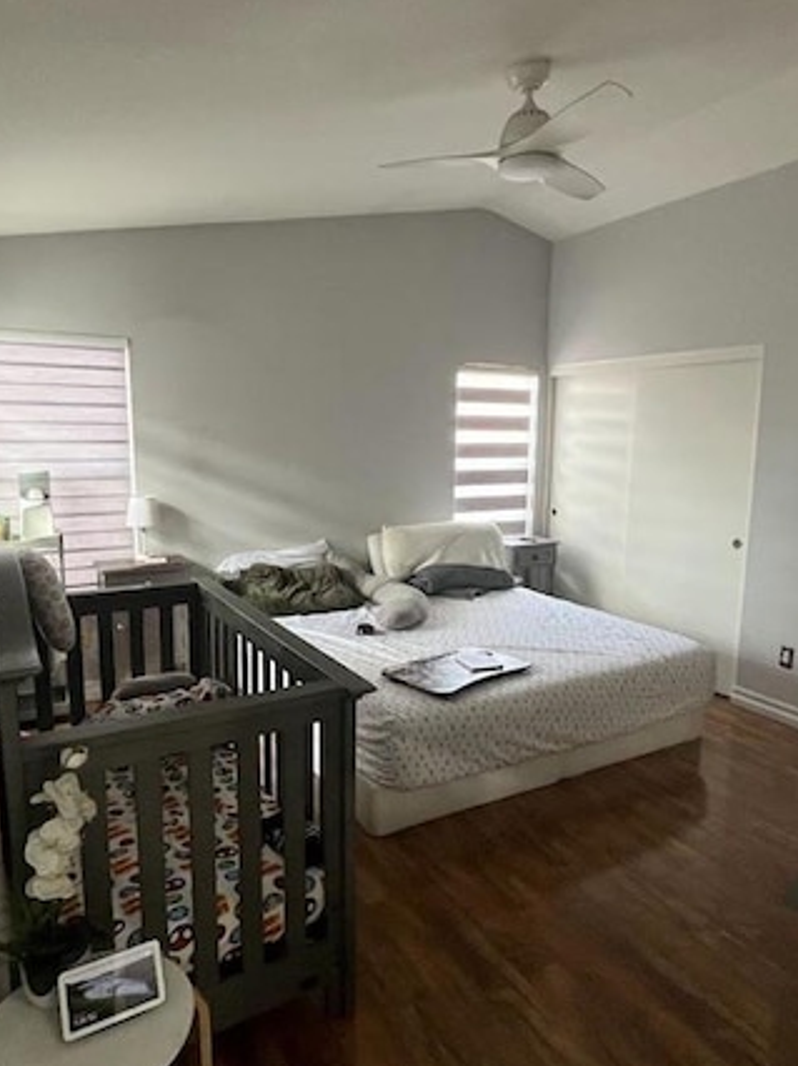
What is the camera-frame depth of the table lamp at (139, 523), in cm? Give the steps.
Edge pixels: (140, 495), (140, 560)
True size across the line of sight ~ 37.6 cm
Apparent size = 560 - 495 = 65 px
Focal length ~ 710 px
Depth = focal length * true size / apparent size = 710 * 37.6 / 65 = 410.7 cm
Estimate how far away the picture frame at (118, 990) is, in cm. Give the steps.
Edge pixels: (58, 1011), (164, 971)
True size across the line of sight ~ 20.4 cm
Apparent size = sqrt((164 - 58)**2 + (1011 - 971)**2) = 113 px
Depth = focal length * true size / apparent size = 710 * 20.4 / 113 = 128.2 cm
